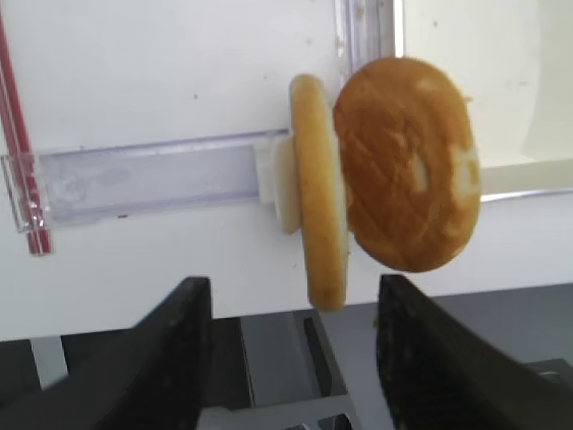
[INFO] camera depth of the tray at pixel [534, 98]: 25.1 cm
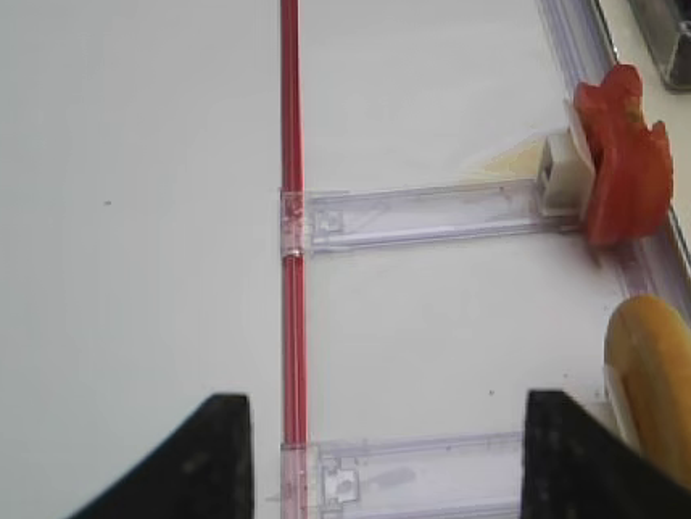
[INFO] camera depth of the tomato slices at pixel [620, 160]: 34.4 cm
